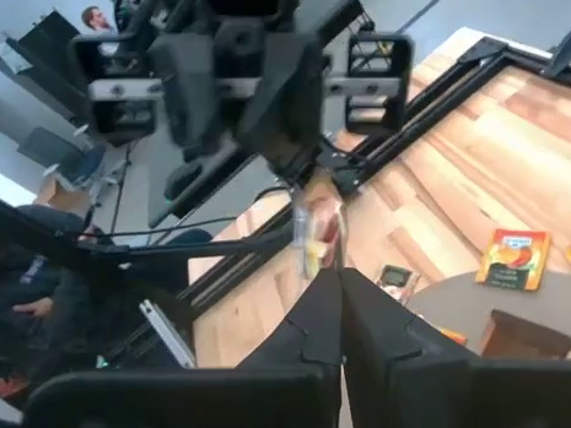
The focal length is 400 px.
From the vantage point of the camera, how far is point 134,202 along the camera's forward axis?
3533mm

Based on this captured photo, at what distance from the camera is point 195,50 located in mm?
200

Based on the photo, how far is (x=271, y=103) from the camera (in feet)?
0.590

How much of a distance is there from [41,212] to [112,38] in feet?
1.706

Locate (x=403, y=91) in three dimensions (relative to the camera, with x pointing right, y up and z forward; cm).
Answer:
(6.8, 7.0, 22.6)

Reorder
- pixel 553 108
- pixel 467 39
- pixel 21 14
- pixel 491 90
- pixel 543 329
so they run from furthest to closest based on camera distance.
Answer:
pixel 21 14 → pixel 467 39 → pixel 491 90 → pixel 553 108 → pixel 543 329

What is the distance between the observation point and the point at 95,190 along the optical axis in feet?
13.840

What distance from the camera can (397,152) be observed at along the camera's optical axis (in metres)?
0.678

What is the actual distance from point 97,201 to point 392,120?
438.5 cm

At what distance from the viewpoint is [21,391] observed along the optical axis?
73.7cm

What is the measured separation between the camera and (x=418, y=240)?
1.800 ft

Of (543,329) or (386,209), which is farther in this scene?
(386,209)

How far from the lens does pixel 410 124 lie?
2.230 ft

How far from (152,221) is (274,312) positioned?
49.8 cm

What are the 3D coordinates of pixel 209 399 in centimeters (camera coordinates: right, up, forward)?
(-0.7, -1.6, 3.5)

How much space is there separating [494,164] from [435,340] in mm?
550

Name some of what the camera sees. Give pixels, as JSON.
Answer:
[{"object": "pale tea sachet", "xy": [313, 234]}]

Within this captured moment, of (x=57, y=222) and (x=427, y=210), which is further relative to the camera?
(x=57, y=222)
